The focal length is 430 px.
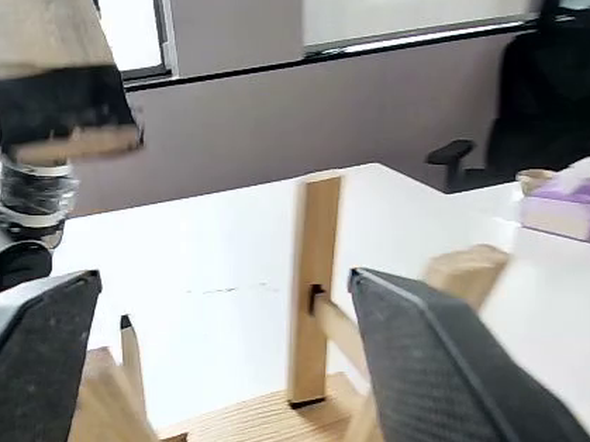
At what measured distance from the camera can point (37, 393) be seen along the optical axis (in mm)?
66

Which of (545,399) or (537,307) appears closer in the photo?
(545,399)

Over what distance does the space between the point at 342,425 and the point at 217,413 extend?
0.112 meters

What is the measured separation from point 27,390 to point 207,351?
0.447 m

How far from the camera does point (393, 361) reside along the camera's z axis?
0.082 metres

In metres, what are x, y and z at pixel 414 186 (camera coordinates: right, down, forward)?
(0.238, -0.067, 0.910)

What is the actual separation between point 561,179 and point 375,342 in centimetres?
73.6

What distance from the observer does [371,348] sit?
0.308 ft

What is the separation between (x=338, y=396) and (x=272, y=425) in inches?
2.62

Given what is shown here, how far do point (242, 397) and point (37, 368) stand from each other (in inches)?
15.29

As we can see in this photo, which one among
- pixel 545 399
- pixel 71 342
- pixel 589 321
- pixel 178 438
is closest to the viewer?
pixel 545 399

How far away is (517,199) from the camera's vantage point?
32.20 inches

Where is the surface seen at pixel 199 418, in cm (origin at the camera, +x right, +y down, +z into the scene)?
(-8.6, 17.9, 36.7)

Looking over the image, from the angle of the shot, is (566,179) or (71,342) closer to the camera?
(71,342)

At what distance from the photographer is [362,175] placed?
992 mm

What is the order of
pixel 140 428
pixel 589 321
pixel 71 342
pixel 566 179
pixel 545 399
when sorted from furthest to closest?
1. pixel 566 179
2. pixel 589 321
3. pixel 140 428
4. pixel 71 342
5. pixel 545 399

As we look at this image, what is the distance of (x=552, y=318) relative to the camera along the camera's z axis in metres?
0.520

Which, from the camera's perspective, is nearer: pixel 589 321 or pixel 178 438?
pixel 178 438

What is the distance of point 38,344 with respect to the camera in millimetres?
67

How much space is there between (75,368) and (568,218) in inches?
29.26

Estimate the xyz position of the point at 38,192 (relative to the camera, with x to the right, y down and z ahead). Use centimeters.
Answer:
(-24.1, -2.8, 38.1)

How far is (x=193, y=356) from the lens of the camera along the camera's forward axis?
0.478 meters

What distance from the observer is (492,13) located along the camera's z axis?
168.5 cm
